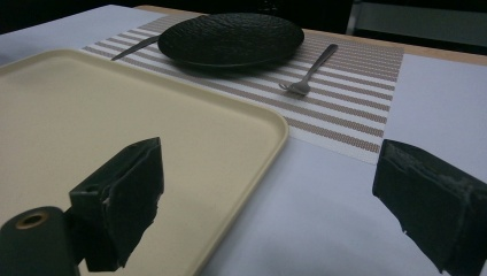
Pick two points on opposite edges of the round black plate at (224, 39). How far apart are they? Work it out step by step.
Physical span ≈ 20.3 cm
Opposite edges: (159, 39), (302, 39)
Span in the image = 302 - 159 = 143 px
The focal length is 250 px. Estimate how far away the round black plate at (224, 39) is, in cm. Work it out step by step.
Depth = focal length * physical span / span in the image = 250 * 20.3 / 143 = 35.5 cm
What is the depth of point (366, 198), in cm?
17.5
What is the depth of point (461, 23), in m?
1.32
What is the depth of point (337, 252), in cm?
14.7
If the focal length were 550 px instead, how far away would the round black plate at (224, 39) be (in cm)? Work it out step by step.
Depth = focal length * physical span / span in the image = 550 * 20.3 / 143 = 78.1 cm
